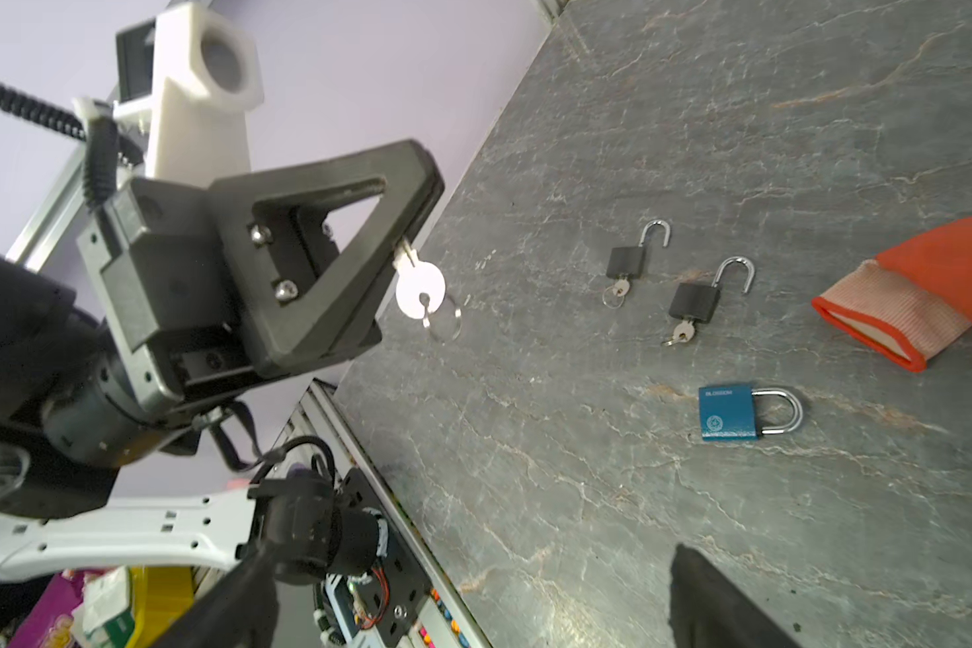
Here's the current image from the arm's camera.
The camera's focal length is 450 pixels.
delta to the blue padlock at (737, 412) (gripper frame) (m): right: 0.188, down: 0.107, forward: 0.188
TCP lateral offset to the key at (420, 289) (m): left: 0.017
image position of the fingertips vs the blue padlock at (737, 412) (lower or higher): lower
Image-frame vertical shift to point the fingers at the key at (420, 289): up
